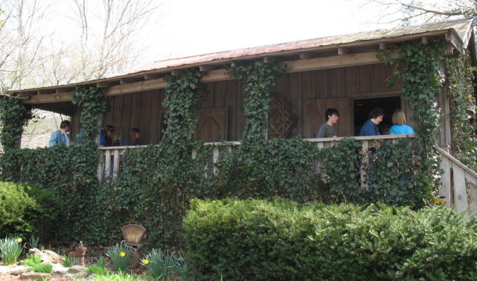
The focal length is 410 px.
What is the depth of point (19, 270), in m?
6.475
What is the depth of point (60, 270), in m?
6.551
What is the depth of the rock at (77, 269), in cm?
658.2
